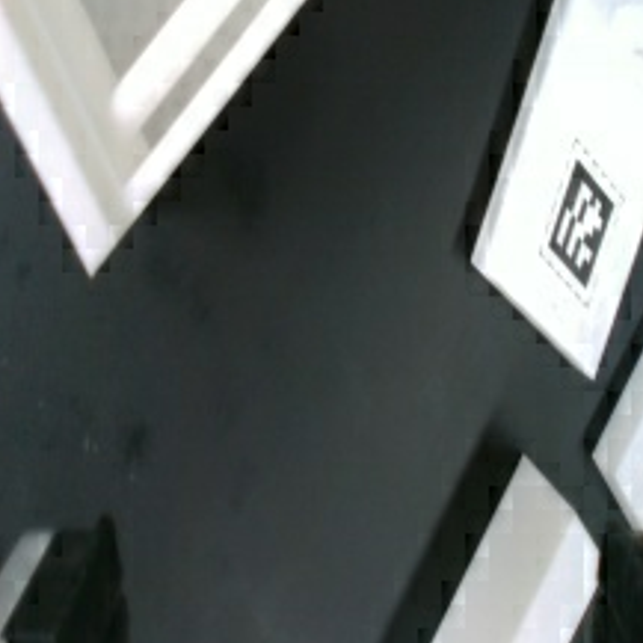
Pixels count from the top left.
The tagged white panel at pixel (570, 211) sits 0.171 m from the camera.
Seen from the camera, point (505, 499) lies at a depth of 0.191 m.
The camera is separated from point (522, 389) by 0.189 m.
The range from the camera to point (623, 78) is 0.168 m.
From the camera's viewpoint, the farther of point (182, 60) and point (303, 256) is point (303, 256).
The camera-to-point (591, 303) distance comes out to 0.178 m.
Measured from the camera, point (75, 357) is 0.151 m away.
